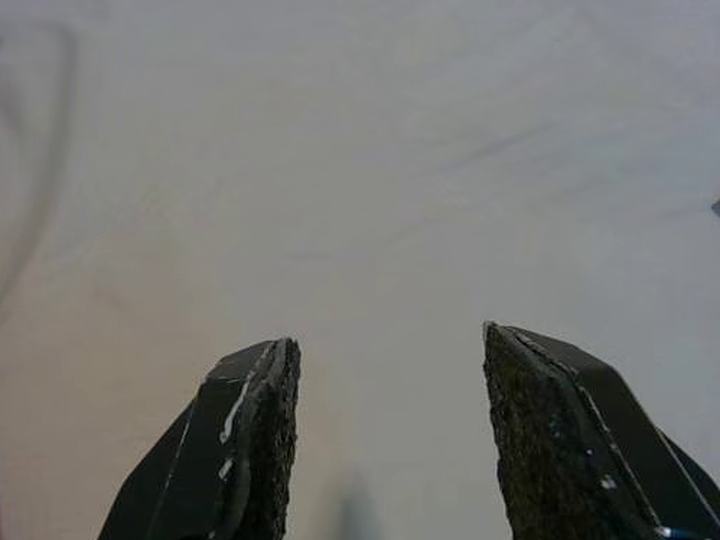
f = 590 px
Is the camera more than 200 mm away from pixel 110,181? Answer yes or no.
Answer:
yes
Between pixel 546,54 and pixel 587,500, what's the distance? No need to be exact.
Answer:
Estimated: 34 cm.
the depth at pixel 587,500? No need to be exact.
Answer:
Estimated at 7 cm.
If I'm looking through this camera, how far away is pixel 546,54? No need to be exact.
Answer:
I'd estimate 35 cm.
